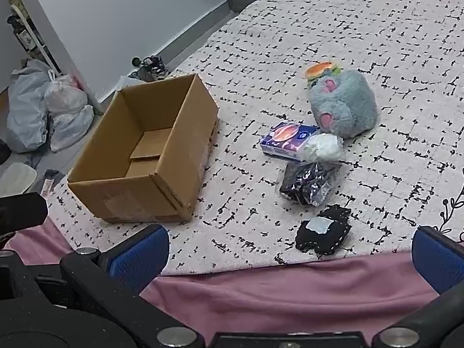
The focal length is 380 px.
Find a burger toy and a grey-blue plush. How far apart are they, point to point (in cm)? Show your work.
Burger toy: pixel (320, 69), depth ~ 54.2 cm
Grey-blue plush: pixel (344, 104), depth ~ 43.7 cm
Difference in the image plane ~ 6.2 cm
Depth difference = 54.2 - 43.7 = 10.5 cm
Total distance = sqrt(difference in the image plane**2 + depth difference**2) = sqrt(6.2**2 + 10.5**2) = 12.2 cm
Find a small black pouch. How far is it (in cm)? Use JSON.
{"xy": [324, 236], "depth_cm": 35.8}
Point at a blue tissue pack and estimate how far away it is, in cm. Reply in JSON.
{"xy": [284, 139], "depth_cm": 47.5}
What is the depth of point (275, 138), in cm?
48.8
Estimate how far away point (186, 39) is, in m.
1.776
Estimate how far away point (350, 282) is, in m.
0.331
